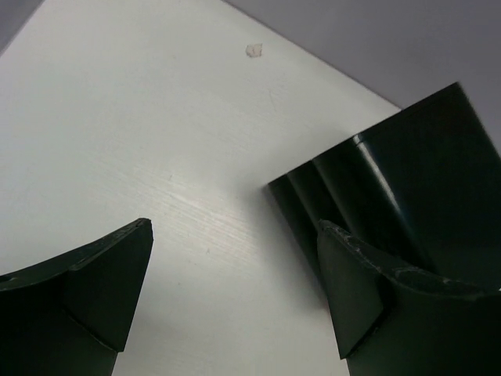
Q: Does the end effector need a leftward or rightward shift to align with the point at pixel (407, 172)?
A: Right
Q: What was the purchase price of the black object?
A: The photo cannot show that.
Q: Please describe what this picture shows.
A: Two dark gripper fingers extend over a pale, flat surface on which a black object with a ridged, stepped side rests at the right.
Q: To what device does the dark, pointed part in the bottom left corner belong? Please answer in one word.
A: Gripper
Q: 0.24 m forward along the gripper axis — would that still leave it short of the point at pixel (407, 172)? Yes or no?
A: No
